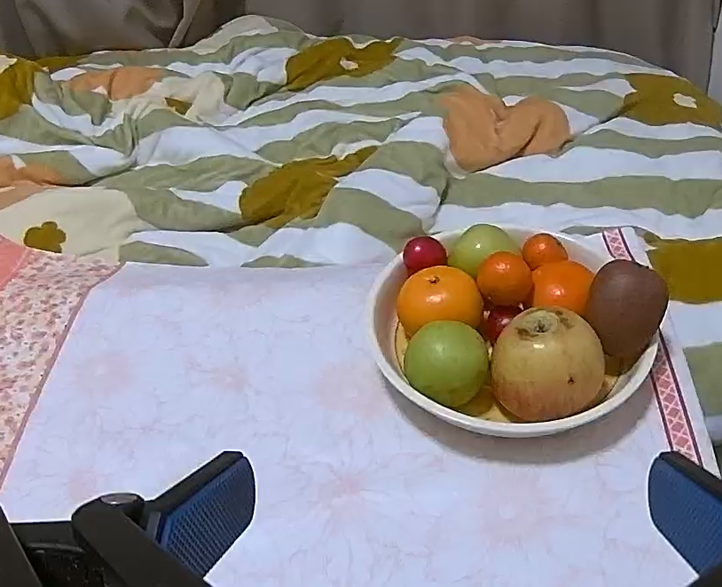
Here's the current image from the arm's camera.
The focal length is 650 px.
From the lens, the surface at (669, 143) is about 978 millimeters away.
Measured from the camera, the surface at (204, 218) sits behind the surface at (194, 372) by 459 millimeters.
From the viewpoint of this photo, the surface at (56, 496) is 398 millimeters away.
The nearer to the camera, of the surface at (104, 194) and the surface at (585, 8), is the surface at (104, 194).
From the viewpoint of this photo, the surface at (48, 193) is 970 millimeters away.
